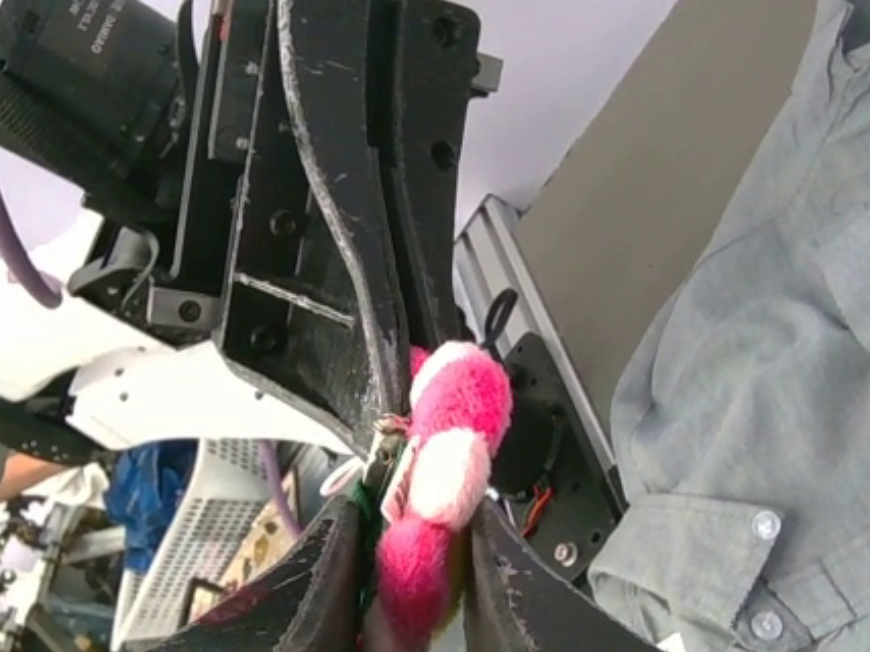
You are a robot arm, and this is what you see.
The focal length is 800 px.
In this image, the garment @ x=850, y=410 sits on the gripper's right.
The lateral correction needed for the pale button @ x=765, y=522 is to the right.
Projected onto the approach axis, the distance from the fingertips to the pale button @ x=765, y=522 comes to 9 cm.
The garment @ x=850, y=410 lies ahead of the gripper tips, along the gripper axis, by 13 cm.
